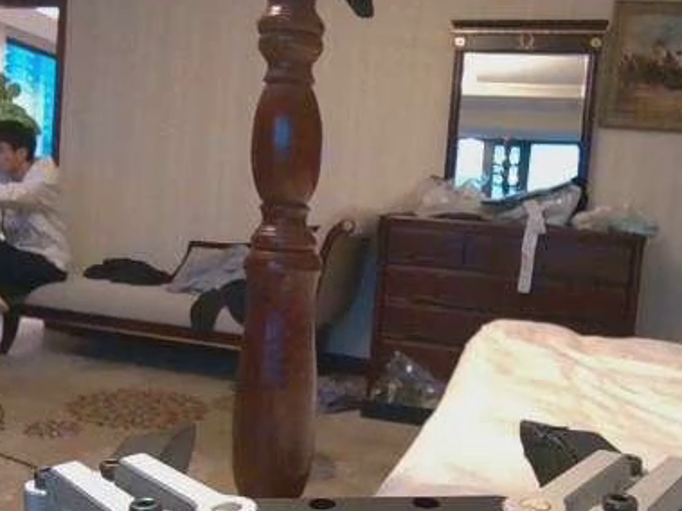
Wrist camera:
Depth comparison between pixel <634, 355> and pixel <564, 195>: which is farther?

Pixel <564, 195>.

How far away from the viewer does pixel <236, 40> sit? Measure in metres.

4.08 m.

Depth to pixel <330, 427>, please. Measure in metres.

2.94 m.

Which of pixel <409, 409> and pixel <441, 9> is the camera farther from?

Pixel <441, 9>.

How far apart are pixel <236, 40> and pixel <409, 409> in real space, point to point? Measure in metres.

2.31 m.

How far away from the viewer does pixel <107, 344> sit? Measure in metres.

4.07 m.

